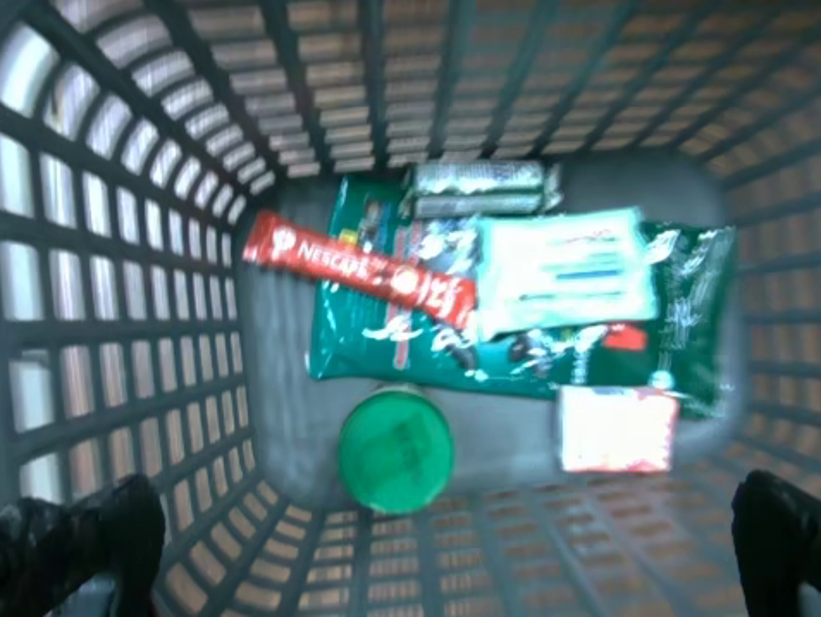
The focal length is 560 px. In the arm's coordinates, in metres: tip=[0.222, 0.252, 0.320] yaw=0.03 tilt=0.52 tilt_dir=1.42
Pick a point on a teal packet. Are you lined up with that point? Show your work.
Teal packet: pixel (382, 342)
Where the gripper would land: (407, 388)
Error right in the image ≈ -0.015 m
Error up in the image ≈ 0.026 m
Image right, in the arm's axes = (cos(yaw), sin(yaw)) = (cos(0.03), sin(0.03)) = (1.000, 0.030)
Image up, in the arm's axes = (-sin(yaw), cos(yaw)) = (-0.030, 1.000)
Move = error right · image right + error up · image up = -0.015 · (1.000, 0.030) + 0.026 · (-0.030, 1.000) = (-0.016, 0.026) m
New position = tip + move = (0.222, 0.252) + (-0.016, 0.026) = (0.206, 0.278) m
Length of the move = √((-0.016)² + 0.026²) = 0.031 m
Lined up (within 0.02 m)? 0.031 ≥ 0.02, so no
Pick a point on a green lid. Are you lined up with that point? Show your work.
Green lid: pixel (398, 438)
Where the gripper would land: (407, 388)
Error right in the image ≈ -0.005 m
Error up in the image ≈ -0.026 m
Image right, in the arm's axes = (cos(yaw), sin(yaw)) = (cos(0.03), sin(0.03)) = (1.000, 0.030)
Image up, in the arm's axes = (-sin(yaw), cos(yaw)) = (-0.030, 1.000)
Move = error right · image right + error up · image up = -0.005 · (1.000, 0.030) + (-0.026) · (-0.030, 1.000) = (-0.004, -0.026) m
New position = tip + move = (0.222, 0.252) + (-0.004, -0.026) = (0.218, 0.226) m
Length of the move = √((-0.004)² + (-0.026)²) = 0.026 m
Lined up (within 0.02 m)? 0.026 ≥ 0.02, so no
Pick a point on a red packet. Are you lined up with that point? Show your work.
Red packet: pixel (290, 247)
Where the gripper would land: (407, 388)
Error right in the image ≈ -0.077 m
Error up in the image ≈ 0.088 m
Image right, in the arm's axes = (cos(yaw), sin(yaw)) = (cos(0.03), sin(0.03)) = (1.000, 0.030)
Image up, in the arm's axes = (-sin(yaw), cos(yaw)) = (-0.030, 1.000)
Move = error right · image right + error up · image up = -0.077 · (1.000, 0.030) + 0.088 · (-0.030, 1.000) = (-0.080, 0.086) m
New position = tip + move = (0.222, 0.252) + (-0.080, 0.086) = (0.142, 0.338) m
Length of the move = √((-0.080)² + 0.086²) = 0.117 m
Lined up (within 0.02 m)? 0.117 ≥ 0.02, so no
